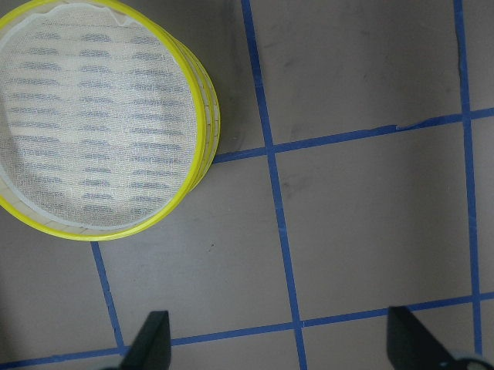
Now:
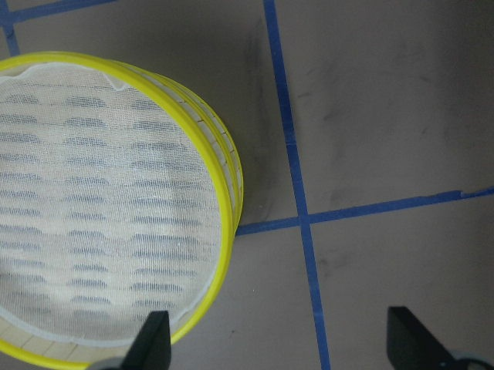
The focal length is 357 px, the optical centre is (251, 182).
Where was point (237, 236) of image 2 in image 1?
[215, 163]
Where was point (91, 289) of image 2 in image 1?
[97, 187]
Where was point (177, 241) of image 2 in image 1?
[165, 148]
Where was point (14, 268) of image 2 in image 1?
[37, 171]
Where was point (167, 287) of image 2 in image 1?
[157, 185]
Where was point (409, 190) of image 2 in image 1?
[354, 124]
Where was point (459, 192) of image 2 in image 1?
[395, 126]
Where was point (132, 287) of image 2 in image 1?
[130, 186]
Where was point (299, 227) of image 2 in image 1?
[266, 156]
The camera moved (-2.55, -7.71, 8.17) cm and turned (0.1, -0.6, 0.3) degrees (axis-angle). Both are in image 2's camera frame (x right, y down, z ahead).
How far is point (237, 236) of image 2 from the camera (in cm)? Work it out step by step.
Match in image 1: (215, 163)
Lens distortion: small
Corrected for the turn = (215, 163) rotated by (-0.1, 0.6, -0.3) degrees = (219, 164)
Shift in y = 164 − 236 = -72 px
Pixels from centre = 164 − 182 = -18 px
Depth = (focal length × move down − pixels from centre × move ahead) ÷ shift = (357 × (-7.71) − (-18) × 8.17) ÷ (-72) = (-2752.47 − (-147.06)) ÷ (-72) = -2605.41 ÷ (-72) = 36.2 cm
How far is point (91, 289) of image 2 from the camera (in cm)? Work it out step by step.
Match in image 1: (97, 187)
Lens distortion: small
Corrected for the turn = (97, 187) rotated by (-0.1, 0.6, -0.3) degrees = (101, 188)
Shift in y = 188 − 289 = -101 px
Pixels from centre = 188 − 182 = 6 px
Depth = (focal length × move down − pixels from centre × move ahead) ÷ shift = (357 × (-7.71) − 6 × 8.17) ÷ (-101) = (-2752.47 − 49.02) ÷ (-101) = -2801.49 ÷ (-101) = 27.7 cm
